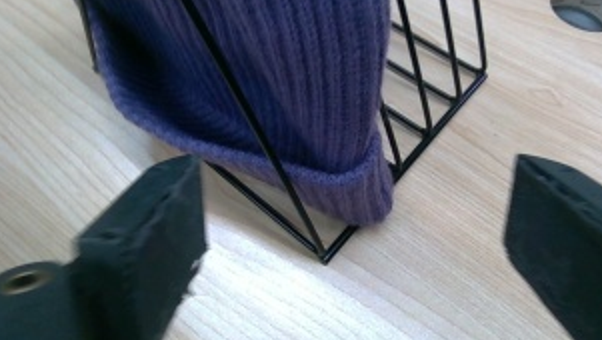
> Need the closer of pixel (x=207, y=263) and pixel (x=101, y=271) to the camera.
pixel (x=101, y=271)
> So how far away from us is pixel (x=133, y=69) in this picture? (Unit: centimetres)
23.2
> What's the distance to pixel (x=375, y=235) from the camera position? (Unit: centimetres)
22.0
